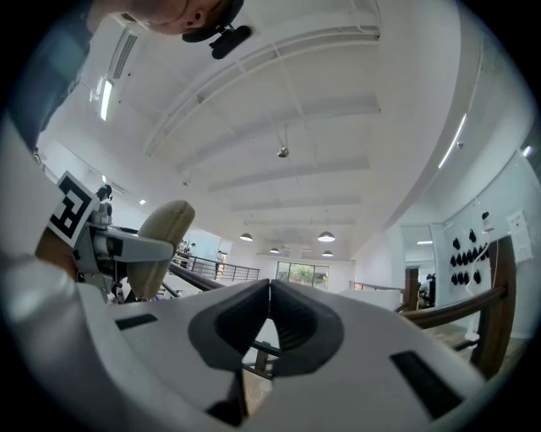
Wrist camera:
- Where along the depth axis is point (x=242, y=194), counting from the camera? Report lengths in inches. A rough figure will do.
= 192
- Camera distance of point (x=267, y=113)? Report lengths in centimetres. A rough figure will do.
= 200
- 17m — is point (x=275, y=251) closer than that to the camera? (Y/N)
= Y
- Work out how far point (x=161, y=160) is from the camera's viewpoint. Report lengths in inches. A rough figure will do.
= 127
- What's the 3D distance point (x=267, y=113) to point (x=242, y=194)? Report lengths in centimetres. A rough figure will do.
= 326
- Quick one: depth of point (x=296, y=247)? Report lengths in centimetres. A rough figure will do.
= 717
